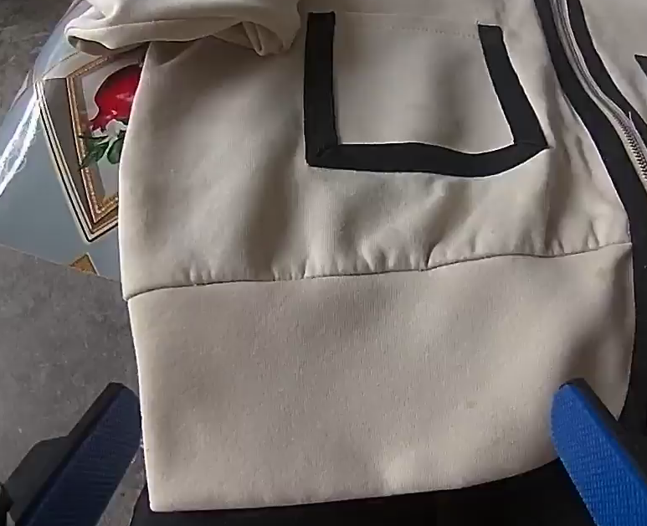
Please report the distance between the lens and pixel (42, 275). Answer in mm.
721 millimeters or so.

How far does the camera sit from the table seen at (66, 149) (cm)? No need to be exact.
Maybe 24 centimeters.

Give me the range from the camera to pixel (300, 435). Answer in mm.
I'd say 186 millimeters.

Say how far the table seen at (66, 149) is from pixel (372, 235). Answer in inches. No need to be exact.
approx 6 inches

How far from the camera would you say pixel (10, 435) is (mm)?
602 millimeters or so.

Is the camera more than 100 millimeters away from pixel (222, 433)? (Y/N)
Y.

